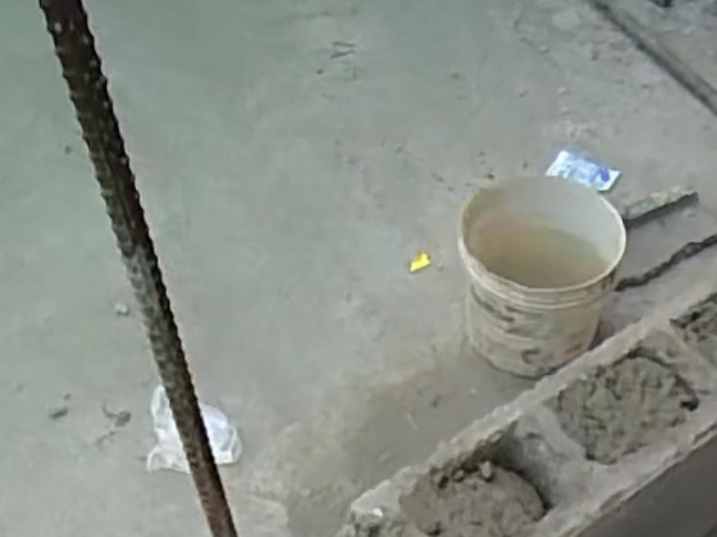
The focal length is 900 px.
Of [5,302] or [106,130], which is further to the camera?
[5,302]

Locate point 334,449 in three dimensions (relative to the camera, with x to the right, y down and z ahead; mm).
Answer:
(-29, 224, 1134)

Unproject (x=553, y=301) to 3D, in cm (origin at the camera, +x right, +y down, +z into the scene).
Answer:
(22.5, 3.8, 103.8)

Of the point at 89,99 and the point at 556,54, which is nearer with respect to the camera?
the point at 89,99

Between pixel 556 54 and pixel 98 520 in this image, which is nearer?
pixel 98 520

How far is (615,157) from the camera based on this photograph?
1.434m

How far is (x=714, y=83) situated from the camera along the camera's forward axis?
1581mm

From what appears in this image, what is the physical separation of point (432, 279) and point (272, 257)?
23.5 cm

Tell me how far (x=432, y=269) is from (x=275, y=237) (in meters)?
0.237

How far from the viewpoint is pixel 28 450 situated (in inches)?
45.47

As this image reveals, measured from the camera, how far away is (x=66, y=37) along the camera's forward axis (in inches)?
8.96

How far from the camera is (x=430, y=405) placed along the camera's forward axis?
3.805 ft

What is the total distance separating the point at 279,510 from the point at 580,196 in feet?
1.804

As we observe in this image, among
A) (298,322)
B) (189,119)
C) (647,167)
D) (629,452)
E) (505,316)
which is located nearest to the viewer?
(629,452)

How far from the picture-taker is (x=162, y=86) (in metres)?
1.601

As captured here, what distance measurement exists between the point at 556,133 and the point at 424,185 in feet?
0.838

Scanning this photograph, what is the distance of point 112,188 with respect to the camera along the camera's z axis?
0.858 ft

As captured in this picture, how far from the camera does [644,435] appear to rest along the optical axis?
0.569 m

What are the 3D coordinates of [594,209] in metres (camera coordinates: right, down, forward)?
(0.310, -0.077, 1.175)

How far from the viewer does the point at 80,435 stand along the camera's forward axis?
116.5cm

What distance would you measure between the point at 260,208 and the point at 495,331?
0.438m

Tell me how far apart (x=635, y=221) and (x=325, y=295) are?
461mm

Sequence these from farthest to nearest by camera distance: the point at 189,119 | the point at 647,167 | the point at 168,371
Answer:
the point at 189,119 > the point at 647,167 > the point at 168,371
